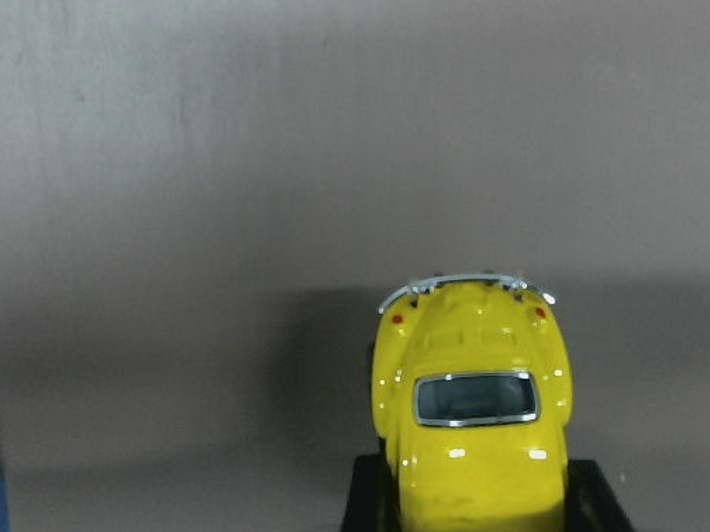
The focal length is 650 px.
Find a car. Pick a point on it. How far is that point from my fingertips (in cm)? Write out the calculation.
Where the fingertips would meet: pixel (474, 498), depth ≈ 16.0 cm
Car: pixel (471, 377), depth ≈ 14.2 cm
Ahead = object depth - fingertip depth = 14.2 - 16.0 = -1.8 cm
Right of the fingertips ≈ -0.2 cm
Down from the fingertips ≈ -3.3 cm
Total distance = sqrt(ahead^2 + right^2 + down^2) = sqrt((-1.8)^2 + (-0.2)^2 + (-3.3)^2) = 3.8 cm
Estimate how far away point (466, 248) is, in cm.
20.1
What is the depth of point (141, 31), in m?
0.183
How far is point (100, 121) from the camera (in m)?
0.187
